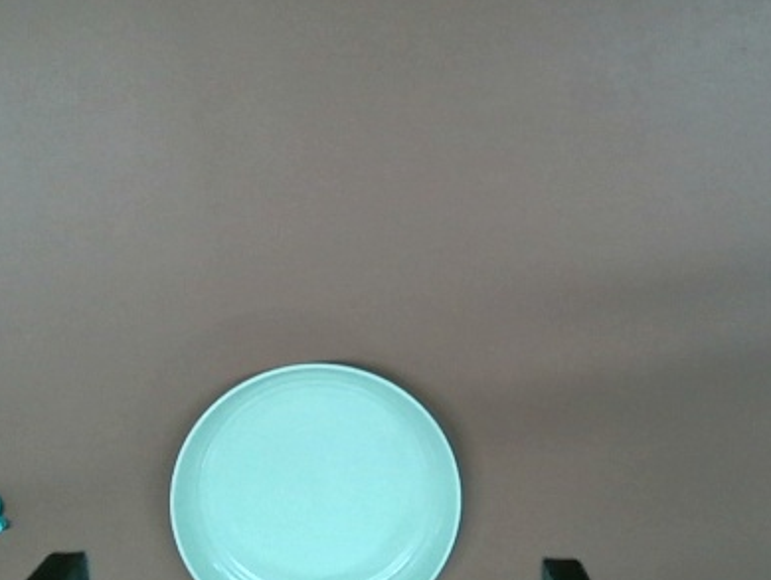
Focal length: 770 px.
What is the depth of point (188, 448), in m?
0.51
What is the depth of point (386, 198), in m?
0.52
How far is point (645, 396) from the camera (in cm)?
54.4
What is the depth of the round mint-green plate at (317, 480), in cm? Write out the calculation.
Actual size: about 19.7 cm
Edge pixels: (171, 501), (459, 501)
Size in pixels = 459 - 171 = 288 px
Depth = focal length * actual size / size in pixels = 770 * 19.7 / 288 = 52.7 cm
